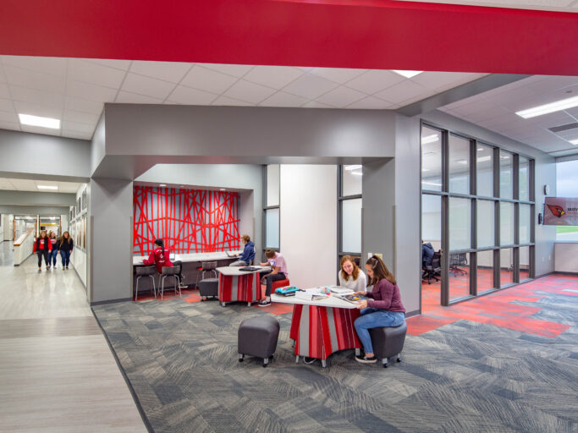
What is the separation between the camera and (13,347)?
4.52 m

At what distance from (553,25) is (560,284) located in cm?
910

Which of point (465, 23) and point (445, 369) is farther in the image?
point (445, 369)

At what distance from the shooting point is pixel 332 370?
3.71 meters

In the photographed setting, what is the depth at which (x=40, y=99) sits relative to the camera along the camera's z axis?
4863 millimetres

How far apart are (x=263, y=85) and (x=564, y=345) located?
5207 millimetres

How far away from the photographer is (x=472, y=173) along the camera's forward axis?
718cm

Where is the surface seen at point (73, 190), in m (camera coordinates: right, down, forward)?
(-8.75, -1.05, 13.82)

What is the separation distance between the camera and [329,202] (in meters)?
7.33

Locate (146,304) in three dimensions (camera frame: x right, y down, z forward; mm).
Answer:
(-2841, 1768, 6804)

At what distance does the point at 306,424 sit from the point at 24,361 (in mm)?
3570

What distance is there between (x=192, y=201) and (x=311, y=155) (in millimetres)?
5377

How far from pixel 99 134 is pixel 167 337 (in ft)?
11.6

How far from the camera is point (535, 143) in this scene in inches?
345

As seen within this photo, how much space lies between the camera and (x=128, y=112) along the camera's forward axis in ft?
16.4

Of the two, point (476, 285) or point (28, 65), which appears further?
point (476, 285)

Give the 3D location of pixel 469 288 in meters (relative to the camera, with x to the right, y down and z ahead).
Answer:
(4.00, 1.61, 7.51)

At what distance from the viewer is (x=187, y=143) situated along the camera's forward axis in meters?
5.04

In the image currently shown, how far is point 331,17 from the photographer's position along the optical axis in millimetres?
1983

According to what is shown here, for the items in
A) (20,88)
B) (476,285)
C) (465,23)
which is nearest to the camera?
(465,23)

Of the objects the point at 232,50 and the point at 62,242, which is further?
the point at 62,242

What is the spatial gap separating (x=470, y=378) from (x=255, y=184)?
7.33 m

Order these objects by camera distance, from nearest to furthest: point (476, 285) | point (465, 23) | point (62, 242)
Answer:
point (465, 23), point (476, 285), point (62, 242)
